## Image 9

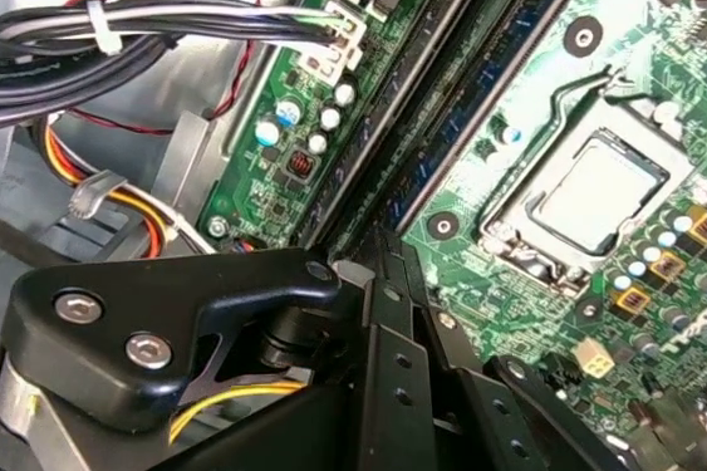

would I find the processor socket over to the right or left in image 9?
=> right
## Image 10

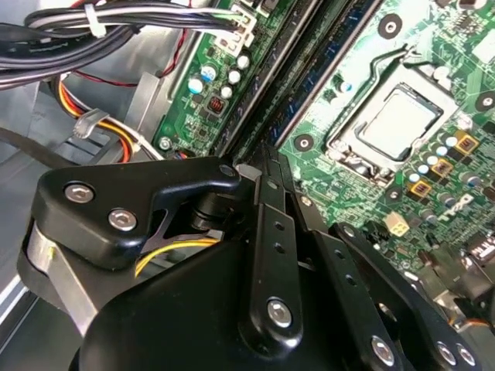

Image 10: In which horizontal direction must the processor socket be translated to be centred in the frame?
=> left
